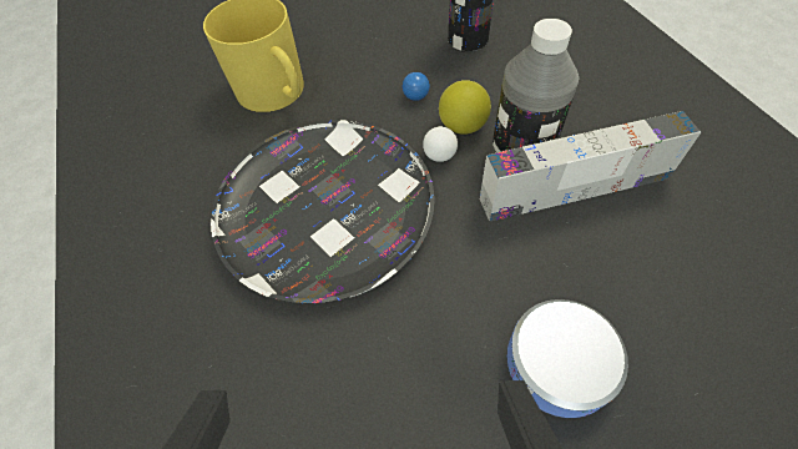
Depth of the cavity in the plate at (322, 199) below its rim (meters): 0.014
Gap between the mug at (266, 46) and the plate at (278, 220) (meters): 0.037
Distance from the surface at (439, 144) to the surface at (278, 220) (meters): 0.180
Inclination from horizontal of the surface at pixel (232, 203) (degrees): 23
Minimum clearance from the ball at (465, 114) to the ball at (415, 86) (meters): 0.031
